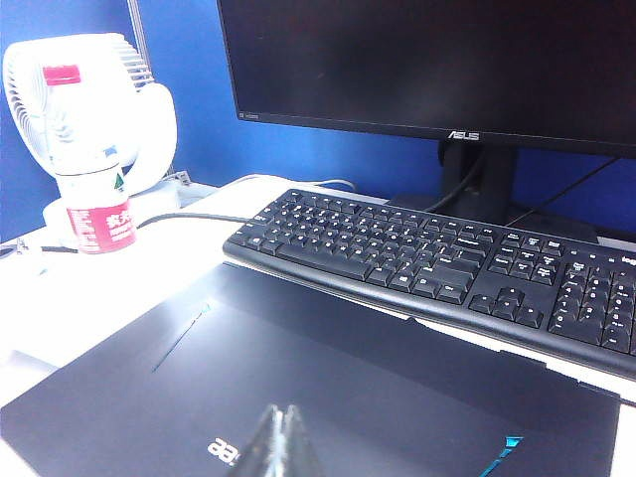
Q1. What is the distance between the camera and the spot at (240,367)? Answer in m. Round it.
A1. 0.34m.

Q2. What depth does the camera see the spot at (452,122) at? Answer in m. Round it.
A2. 0.44m.

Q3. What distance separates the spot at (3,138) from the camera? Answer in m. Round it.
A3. 0.69m.

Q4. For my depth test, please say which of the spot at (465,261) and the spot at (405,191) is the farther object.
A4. The spot at (405,191).

